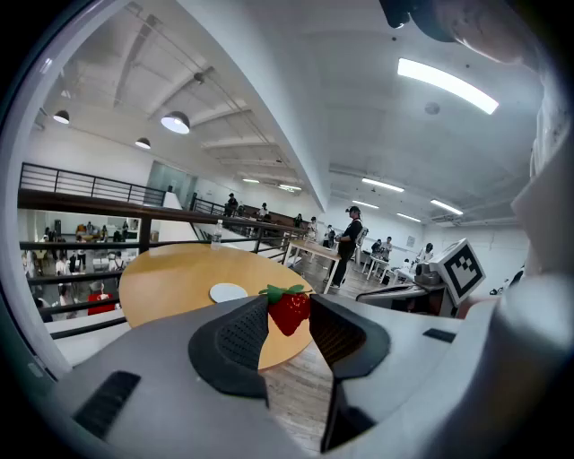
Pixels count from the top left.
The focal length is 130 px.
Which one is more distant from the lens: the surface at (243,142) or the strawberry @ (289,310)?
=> surface at (243,142)
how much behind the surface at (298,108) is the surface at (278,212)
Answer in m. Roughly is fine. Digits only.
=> 4.6
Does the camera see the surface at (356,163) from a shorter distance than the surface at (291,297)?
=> No
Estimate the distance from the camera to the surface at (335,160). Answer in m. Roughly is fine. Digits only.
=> 4.3
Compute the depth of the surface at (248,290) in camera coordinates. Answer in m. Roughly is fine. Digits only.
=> 0.6
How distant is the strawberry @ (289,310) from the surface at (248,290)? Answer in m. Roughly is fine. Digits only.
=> 0.6
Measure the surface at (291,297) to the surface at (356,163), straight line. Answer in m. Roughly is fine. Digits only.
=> 5.1
